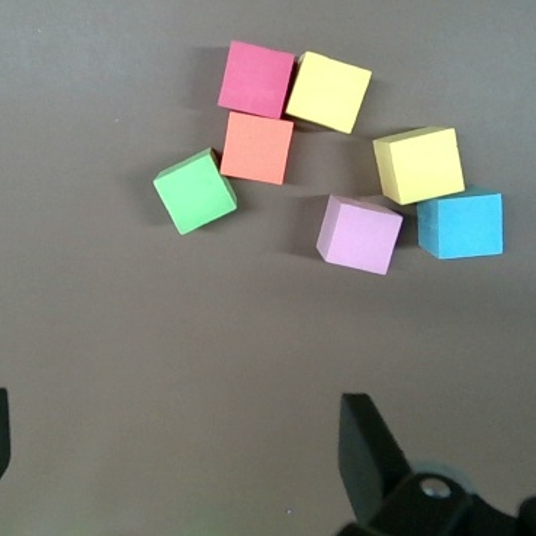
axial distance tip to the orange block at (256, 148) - 37.1 cm.
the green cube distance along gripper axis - 38.0 cm.
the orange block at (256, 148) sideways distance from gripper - Right 5.2 cm.
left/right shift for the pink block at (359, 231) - Right 15.1 cm.
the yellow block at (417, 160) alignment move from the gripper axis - Right 20.1 cm and up 7.6 cm.
